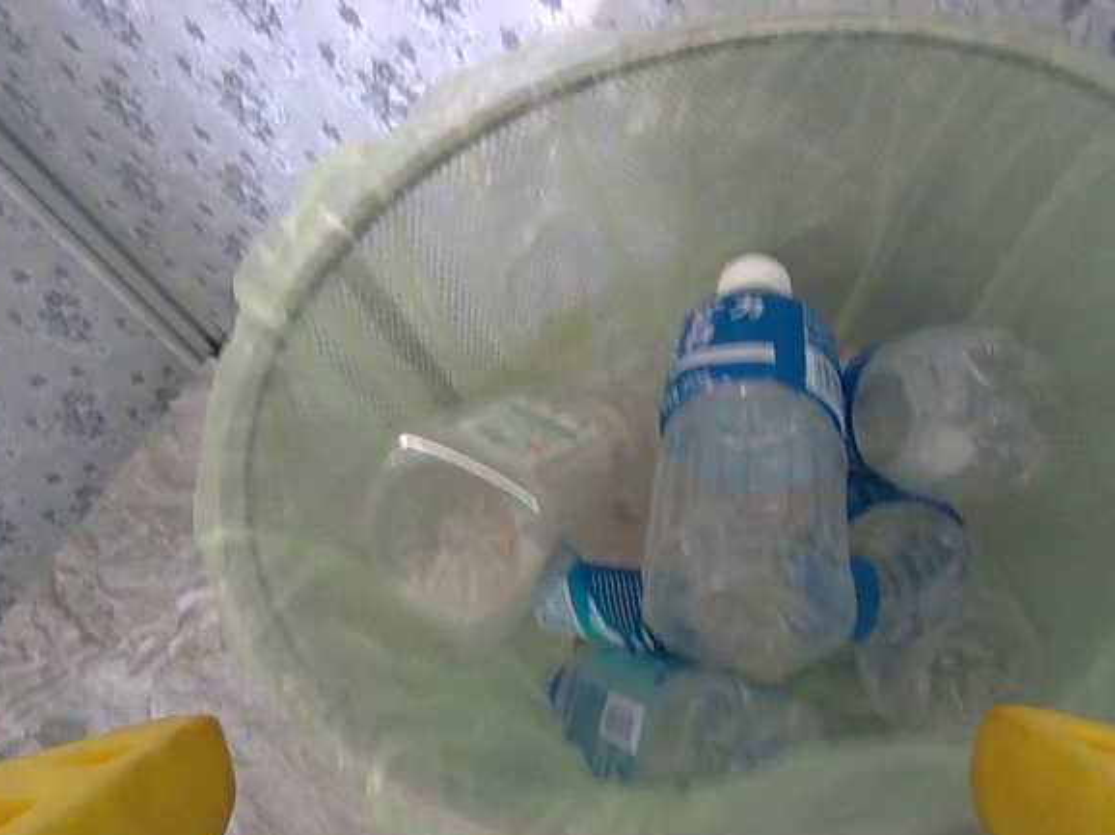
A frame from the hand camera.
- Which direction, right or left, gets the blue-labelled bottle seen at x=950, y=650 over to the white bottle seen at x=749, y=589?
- left
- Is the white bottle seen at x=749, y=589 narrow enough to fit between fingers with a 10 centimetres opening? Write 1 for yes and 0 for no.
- 1
